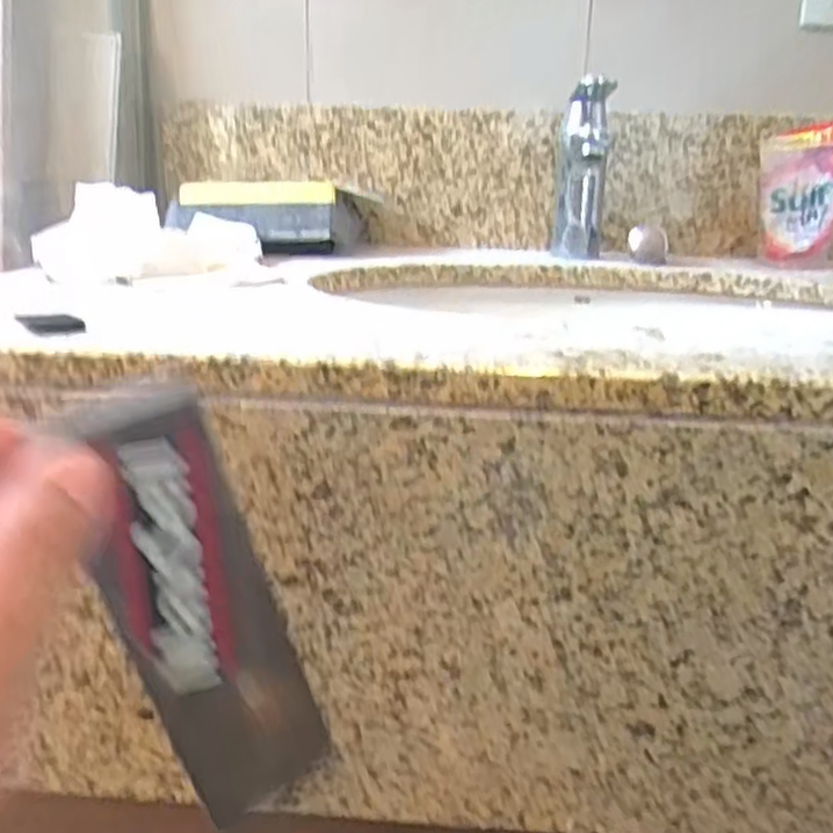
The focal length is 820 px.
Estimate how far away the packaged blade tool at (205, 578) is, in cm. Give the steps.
Edges: (107, 394), (265, 797)
Real size across the view: about 12.0 cm
Size in the image = sqrt((265 - 107)^2 + (797 - 394)^2) = 433 px
Distance = focal length * real size / size in the image = 820 * 12.0 / 433 = 22.7 cm
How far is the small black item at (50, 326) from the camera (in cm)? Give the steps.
Edges: (21, 325), (85, 323)
Real size across the view: about 3.3 cm
Size in the image = sqrt((85 - 21)^2 + (325 - 323)^2) = 64 px
Distance = focal length * real size / size in the image = 820 * 3.3 / 64 = 42.3 cm
